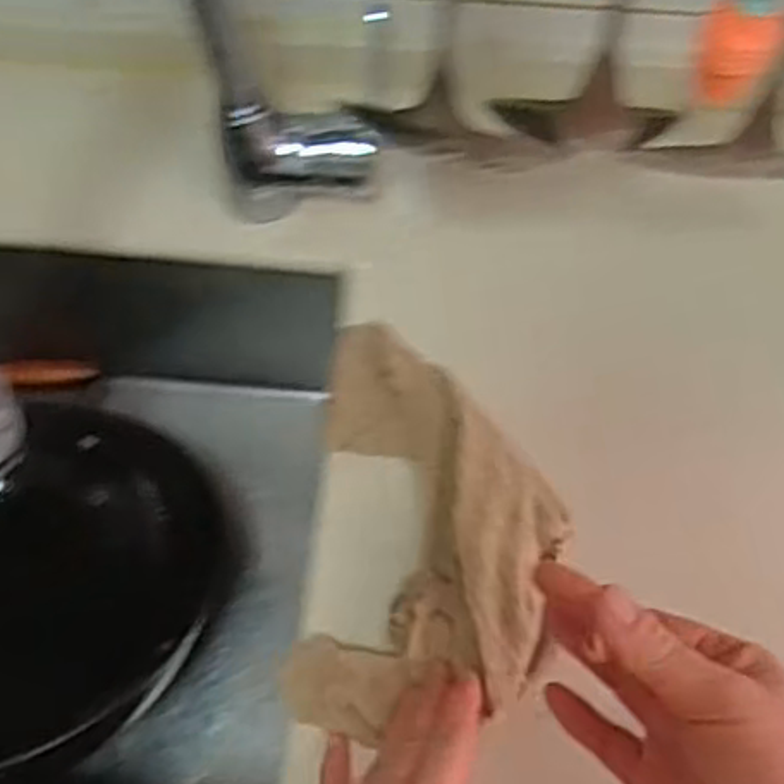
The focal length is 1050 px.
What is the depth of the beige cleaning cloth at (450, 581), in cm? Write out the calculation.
Opposite edges: (429, 360), (370, 749)
Physical size ~ 20.9 cm
Apparent size = sqrt((429 - 370)**2 + (749 - 360)**2) = 393 px
Depth = focal length * physical size / apparent size = 1050 * 20.9 / 393 = 55.8 cm
